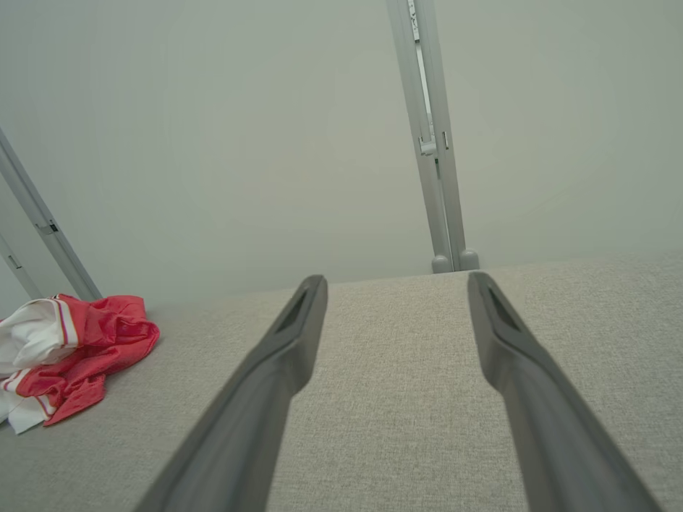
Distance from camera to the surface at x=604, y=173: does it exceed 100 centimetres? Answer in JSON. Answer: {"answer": false}
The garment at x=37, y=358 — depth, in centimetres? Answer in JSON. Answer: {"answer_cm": 39.5}
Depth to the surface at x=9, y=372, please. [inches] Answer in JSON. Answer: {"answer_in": 15.7}
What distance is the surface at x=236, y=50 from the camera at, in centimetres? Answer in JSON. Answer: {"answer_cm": 63.2}
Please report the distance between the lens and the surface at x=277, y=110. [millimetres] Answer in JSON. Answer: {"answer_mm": 662}
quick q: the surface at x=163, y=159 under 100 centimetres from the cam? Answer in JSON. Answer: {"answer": true}
